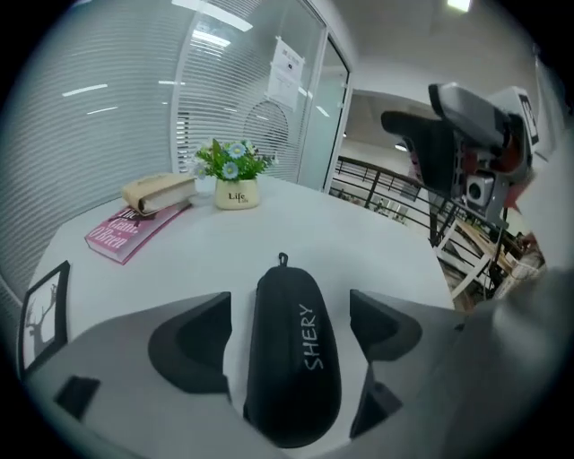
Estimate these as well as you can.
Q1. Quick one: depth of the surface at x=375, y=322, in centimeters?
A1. Around 5.5 centimeters

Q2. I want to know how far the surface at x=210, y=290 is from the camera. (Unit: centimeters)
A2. Around 15.0 centimeters

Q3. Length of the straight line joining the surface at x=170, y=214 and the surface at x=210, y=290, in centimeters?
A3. Around 23.5 centimeters

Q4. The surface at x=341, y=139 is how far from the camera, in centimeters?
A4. Around 178.4 centimeters

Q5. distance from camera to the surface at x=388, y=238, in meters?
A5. Around 0.325 meters

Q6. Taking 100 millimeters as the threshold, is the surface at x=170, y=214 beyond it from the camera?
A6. Yes

